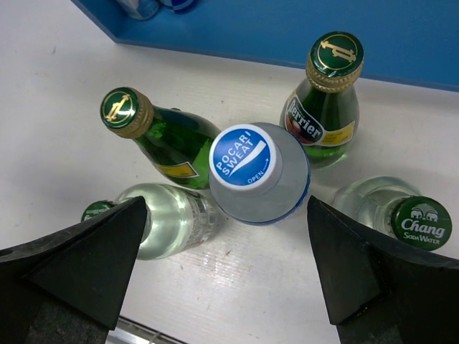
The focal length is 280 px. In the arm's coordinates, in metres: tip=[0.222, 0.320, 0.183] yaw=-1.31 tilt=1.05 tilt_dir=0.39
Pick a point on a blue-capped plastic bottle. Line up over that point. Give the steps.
Blue-capped plastic bottle: pixel (241, 160)
Going straight down, the gripper lands at: (228, 205)
Error right in the image: about 0.016 m
Error up in the image: about 0.017 m
Image right, in the arm's axes = (cos(yaw), sin(yaw)) = (cos(-1.31), sin(-1.31)) = (0.258, -0.966)
Image up, in the arm's axes = (-sin(yaw), cos(yaw)) = (0.966, 0.258)
Move = error right * image right + error up * image up = 0.016 * (0.258, -0.966) + 0.017 * (0.966, 0.258) = (0.021, -0.011) m
Goal = tip + move = (0.222, 0.320) + (0.021, -0.011) = (0.243, 0.309) m
Length of the move = sqrt(0.021^2 + (-0.011)^2) = 0.024 m
Lined up already (within 0.02 m)? 0.024 >= 0.02, so no
